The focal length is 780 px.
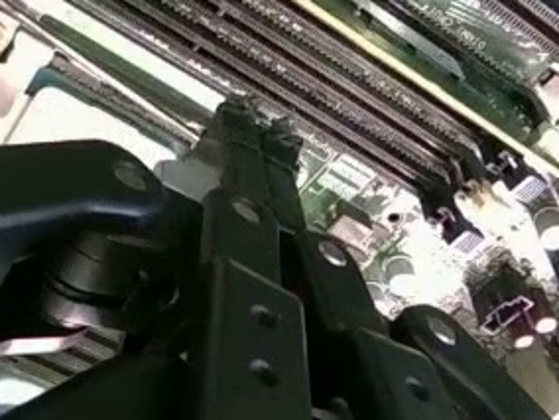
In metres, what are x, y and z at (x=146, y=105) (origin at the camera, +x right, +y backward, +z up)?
(-0.032, -0.185, 0.025)

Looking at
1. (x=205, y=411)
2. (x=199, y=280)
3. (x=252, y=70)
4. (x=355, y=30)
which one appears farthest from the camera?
(x=252, y=70)

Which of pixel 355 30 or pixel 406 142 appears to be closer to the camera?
pixel 355 30

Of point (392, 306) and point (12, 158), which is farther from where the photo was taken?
point (392, 306)

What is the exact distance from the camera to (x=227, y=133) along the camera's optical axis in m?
0.145

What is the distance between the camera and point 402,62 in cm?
15.1

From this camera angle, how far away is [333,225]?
0.681 feet

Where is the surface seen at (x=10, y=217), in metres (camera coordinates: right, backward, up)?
(-0.032, -0.090, -0.001)

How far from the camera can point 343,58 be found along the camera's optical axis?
18.4 centimetres

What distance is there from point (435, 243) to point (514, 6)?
74 mm

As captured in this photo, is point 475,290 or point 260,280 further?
point 475,290

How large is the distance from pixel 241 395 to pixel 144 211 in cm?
3.8

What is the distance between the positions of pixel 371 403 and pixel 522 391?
35mm

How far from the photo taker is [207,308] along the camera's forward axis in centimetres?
8.9

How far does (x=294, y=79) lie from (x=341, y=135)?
0.018 m

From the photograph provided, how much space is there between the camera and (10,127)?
184 mm

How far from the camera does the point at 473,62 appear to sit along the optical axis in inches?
7.04

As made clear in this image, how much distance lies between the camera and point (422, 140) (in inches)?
7.70

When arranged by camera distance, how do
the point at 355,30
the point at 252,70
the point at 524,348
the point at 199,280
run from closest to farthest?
the point at 199,280, the point at 355,30, the point at 252,70, the point at 524,348

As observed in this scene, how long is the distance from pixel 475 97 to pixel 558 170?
0.023 metres

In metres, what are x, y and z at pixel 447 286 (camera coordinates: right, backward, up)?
(0.048, -0.232, -0.022)

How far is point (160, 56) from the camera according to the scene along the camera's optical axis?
18.2cm

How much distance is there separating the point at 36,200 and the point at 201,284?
0.023 metres
